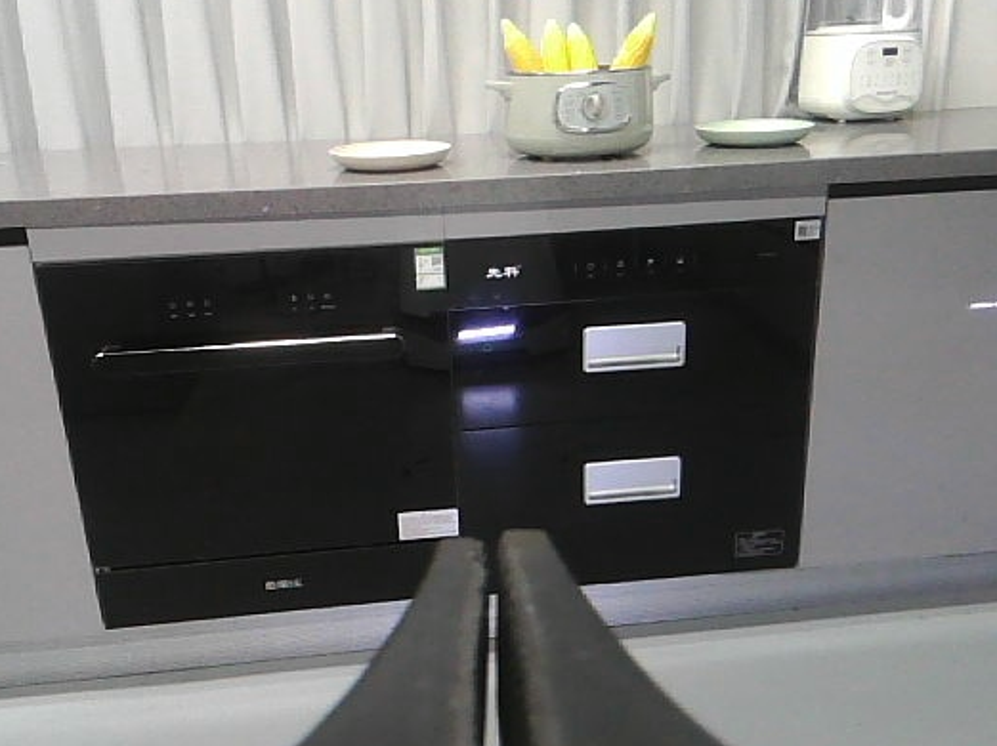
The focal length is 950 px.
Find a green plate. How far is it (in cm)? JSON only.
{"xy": [753, 130], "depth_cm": 158.6}
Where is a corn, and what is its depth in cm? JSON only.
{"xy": [566, 42], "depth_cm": 164.2}
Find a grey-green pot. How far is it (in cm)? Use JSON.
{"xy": [570, 119], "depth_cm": 145.1}
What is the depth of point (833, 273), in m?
1.488
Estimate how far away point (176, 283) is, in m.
1.383
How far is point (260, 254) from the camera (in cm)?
138.4
